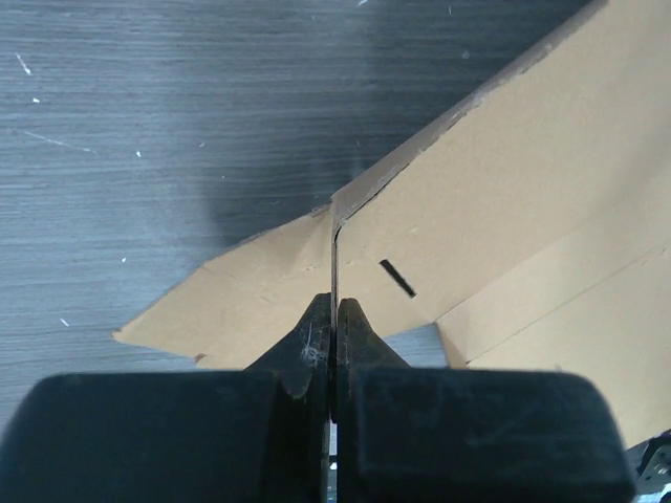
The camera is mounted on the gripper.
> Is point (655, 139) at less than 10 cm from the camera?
No
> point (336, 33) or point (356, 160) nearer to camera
Point (336, 33)
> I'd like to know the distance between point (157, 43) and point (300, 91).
7.8 cm
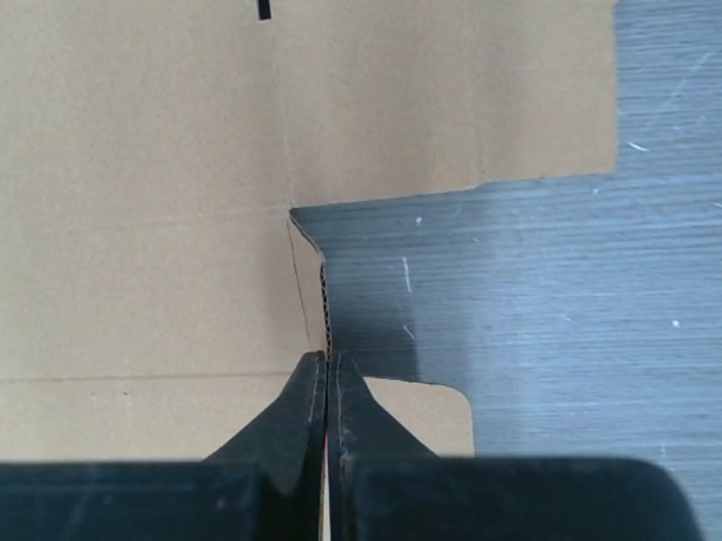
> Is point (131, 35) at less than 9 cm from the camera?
No
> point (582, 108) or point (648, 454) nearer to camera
Point (582, 108)
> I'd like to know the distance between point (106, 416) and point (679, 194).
28.0 cm
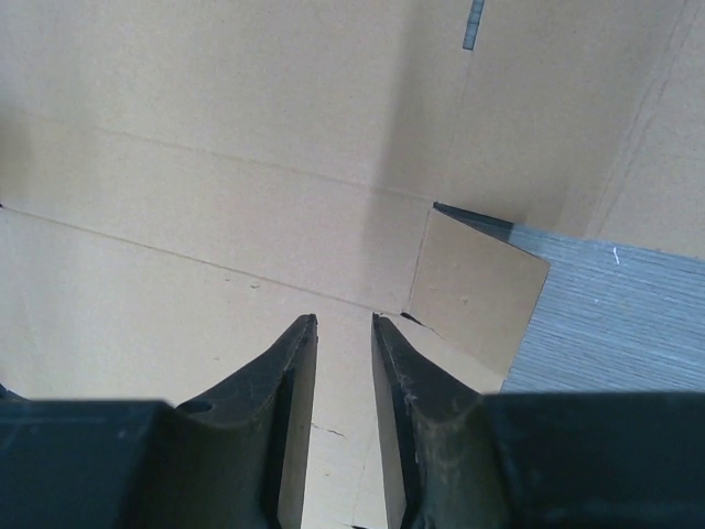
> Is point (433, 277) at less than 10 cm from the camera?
No
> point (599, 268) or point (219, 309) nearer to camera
Point (599, 268)
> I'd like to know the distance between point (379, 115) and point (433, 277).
7.7 cm
